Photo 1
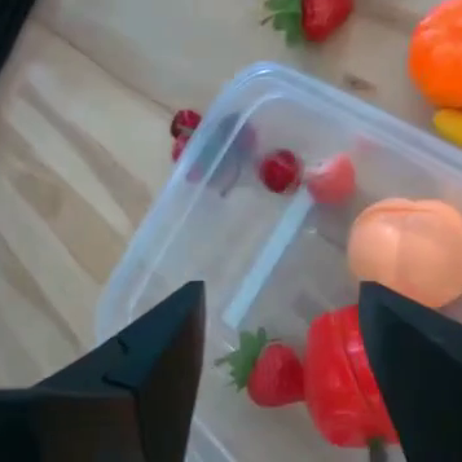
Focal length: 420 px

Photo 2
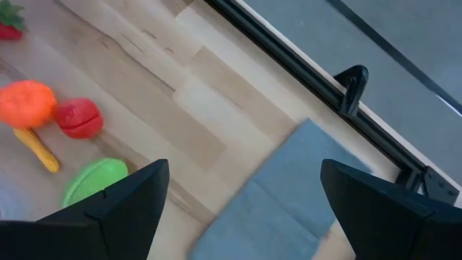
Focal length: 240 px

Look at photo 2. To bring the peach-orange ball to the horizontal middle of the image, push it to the right.
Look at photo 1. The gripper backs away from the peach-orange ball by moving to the left.
